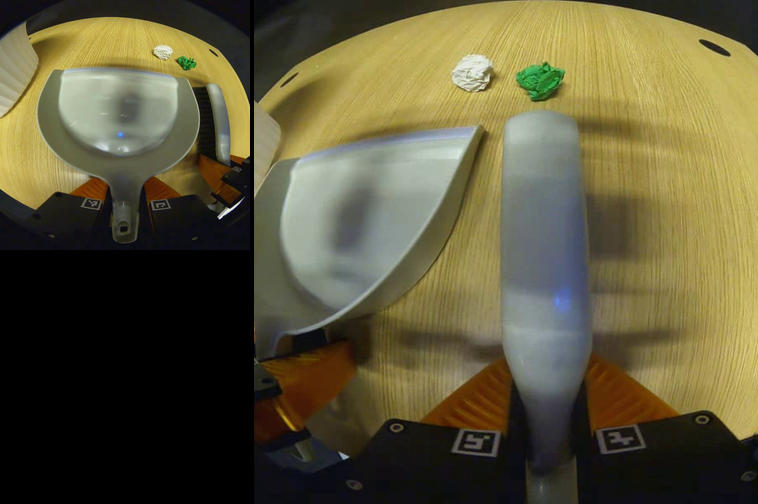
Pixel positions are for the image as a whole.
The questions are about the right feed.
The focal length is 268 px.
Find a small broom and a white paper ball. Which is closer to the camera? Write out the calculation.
Small broom: at (544, 261), depth ≈ 10.2 cm
White paper ball: at (472, 73), depth ≈ 17.5 cm
Comparison: 10.2 < 17.5
Answer: small broom
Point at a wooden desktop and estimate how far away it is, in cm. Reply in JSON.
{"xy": [714, 220], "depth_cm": 16.1}
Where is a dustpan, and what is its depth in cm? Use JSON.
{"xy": [353, 220], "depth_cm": 17.6}
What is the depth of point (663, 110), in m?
0.186
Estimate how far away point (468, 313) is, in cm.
15.6
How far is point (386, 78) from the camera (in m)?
0.217
